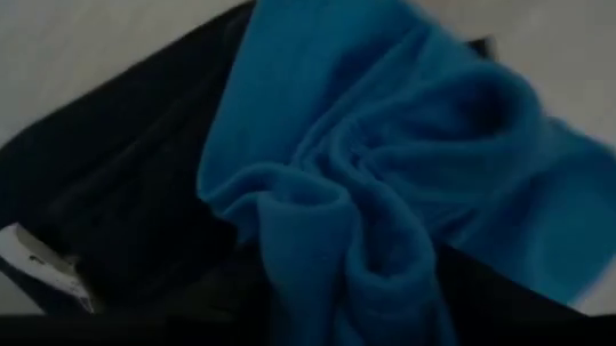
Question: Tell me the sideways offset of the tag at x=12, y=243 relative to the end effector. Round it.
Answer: Left: 5in

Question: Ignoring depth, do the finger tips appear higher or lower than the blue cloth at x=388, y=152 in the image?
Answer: Lower

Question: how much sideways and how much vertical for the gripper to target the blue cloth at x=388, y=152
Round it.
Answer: Right: 1in, up: 1in

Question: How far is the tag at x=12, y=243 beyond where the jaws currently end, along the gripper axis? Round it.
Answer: About 1in

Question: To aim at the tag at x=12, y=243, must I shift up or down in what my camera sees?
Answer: Down

